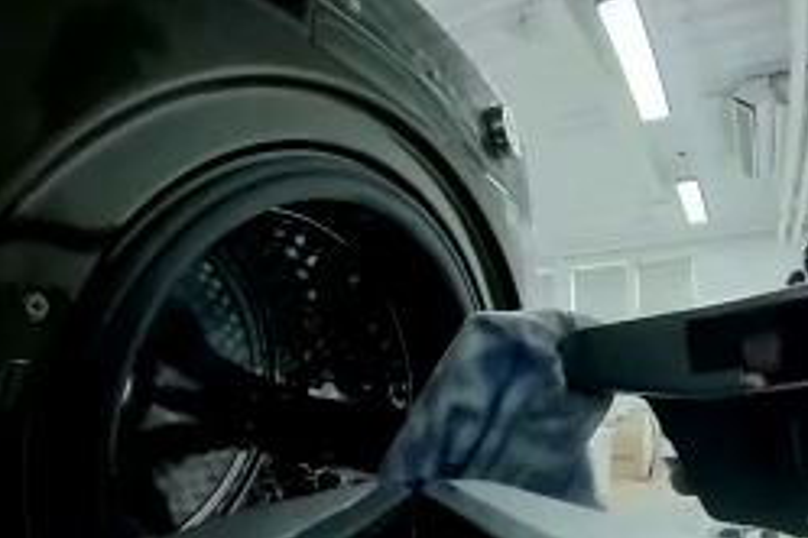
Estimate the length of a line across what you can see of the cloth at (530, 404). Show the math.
True size ≈ 7.8 cm
Edges: (420, 394), (604, 411)
Apparent size = √((604 - 420)² + (411 - 394)²) = 185 px
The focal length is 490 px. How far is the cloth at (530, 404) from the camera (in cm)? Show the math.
Depth = focal length × true size / apparent size = 490 × 7.8 / 185 = 20.7 cm
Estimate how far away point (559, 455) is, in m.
0.19
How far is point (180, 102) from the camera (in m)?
0.22
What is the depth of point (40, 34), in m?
0.17
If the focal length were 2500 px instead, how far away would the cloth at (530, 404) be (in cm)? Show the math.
Depth = focal length × true size / apparent size = 2500 × 7.8 / 185 = 105.4 cm
